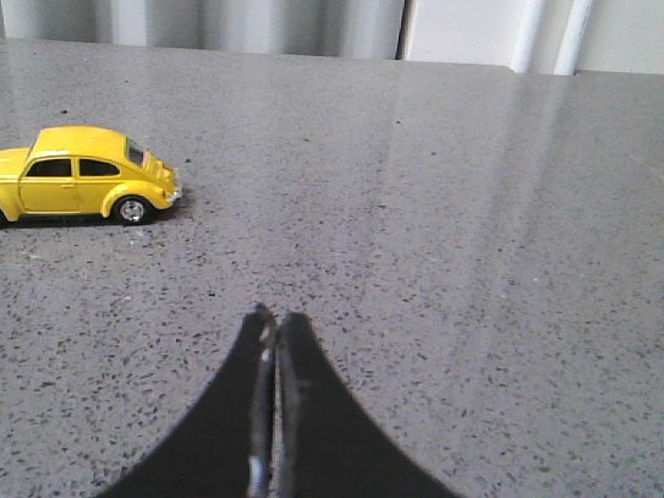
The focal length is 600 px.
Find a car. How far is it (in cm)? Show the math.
Pixel: (78, 170)
Edge pixels: (61, 126), (64, 214)
Size in the image = sqrt((64 - 61)^2 + (214 - 126)^2) = 88 px
Real size ≈ 4.7 cm
Depth = focal length * real size / size in the image = 600 * 4.7 / 88 = 32.0 cm
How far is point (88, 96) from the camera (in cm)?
48.3
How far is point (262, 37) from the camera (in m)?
0.65
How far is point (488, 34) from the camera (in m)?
0.65
